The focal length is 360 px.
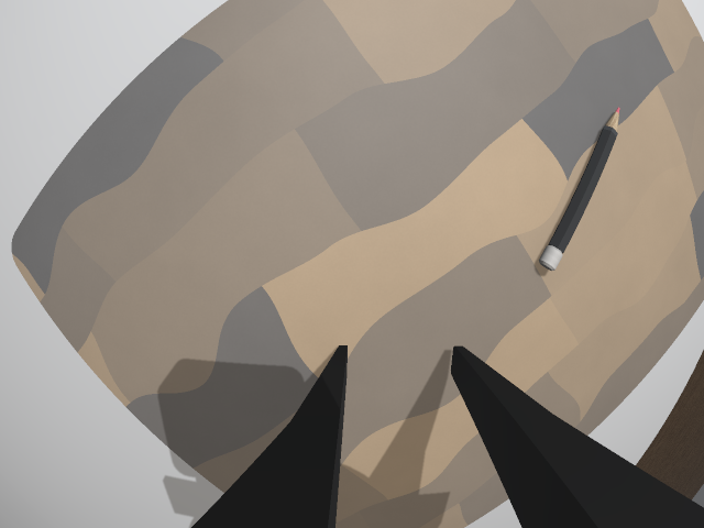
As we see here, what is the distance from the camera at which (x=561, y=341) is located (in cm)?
15.0

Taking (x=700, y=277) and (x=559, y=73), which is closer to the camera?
(x=559, y=73)

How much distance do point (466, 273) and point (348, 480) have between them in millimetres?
115

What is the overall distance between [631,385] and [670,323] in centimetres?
4.7

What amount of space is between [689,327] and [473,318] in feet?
0.602

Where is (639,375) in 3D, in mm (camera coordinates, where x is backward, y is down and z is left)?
(-163, 69, -179)

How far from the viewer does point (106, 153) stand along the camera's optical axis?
0.379 ft

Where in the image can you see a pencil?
(581, 195)

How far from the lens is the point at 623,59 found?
12.5 centimetres

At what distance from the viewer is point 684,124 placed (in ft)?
0.443

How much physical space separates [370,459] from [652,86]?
0.816 ft

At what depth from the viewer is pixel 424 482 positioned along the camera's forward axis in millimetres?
159

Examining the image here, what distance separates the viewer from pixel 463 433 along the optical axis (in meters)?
0.155

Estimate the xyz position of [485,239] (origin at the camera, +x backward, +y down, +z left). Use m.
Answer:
(-0.136, -0.010, -0.054)

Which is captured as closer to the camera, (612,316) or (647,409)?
(612,316)

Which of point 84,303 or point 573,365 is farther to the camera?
point 573,365

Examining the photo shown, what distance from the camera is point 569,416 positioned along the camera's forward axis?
0.161 metres

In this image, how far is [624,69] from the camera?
0.126 meters
